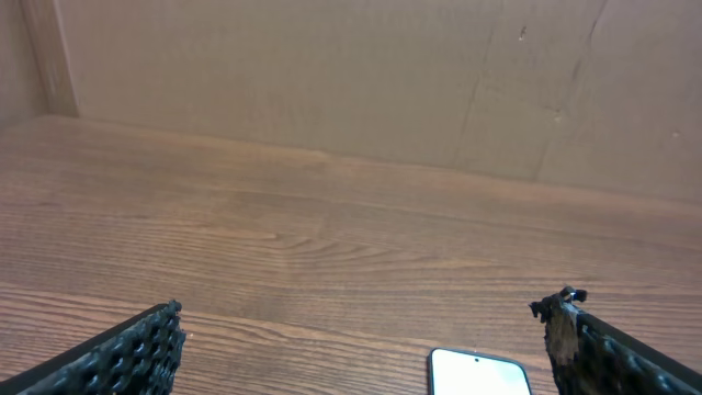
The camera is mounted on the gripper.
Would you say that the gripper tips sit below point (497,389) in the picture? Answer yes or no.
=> no
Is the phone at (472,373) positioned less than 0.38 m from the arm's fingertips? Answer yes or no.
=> yes
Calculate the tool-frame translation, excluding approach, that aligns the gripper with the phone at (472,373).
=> 0.093 m to the right / 0.168 m down
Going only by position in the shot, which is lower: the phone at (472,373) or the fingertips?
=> the phone at (472,373)
